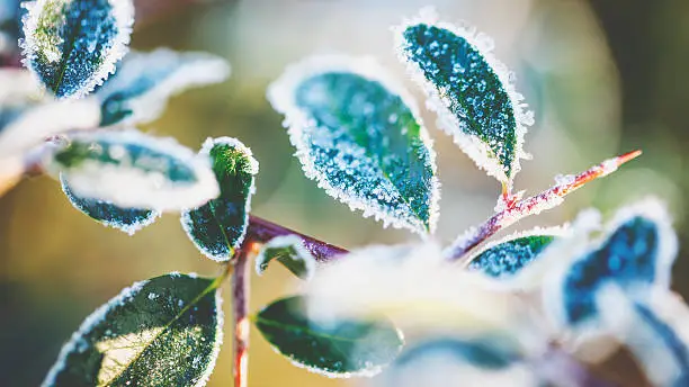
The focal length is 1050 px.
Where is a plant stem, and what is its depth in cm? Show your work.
Position in the image: (533, 205)
Opposite edges: (445, 252), (638, 151)
Size in the image = √((638 - 445)² + (252 - 151)²) = 218 px
Real size ≈ 2.5 cm
Depth = focal length × real size / size in the image = 1050 × 2.5 / 218 = 12.0 cm
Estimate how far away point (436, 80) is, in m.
0.120
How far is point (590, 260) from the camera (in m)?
0.119
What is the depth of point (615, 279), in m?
0.120
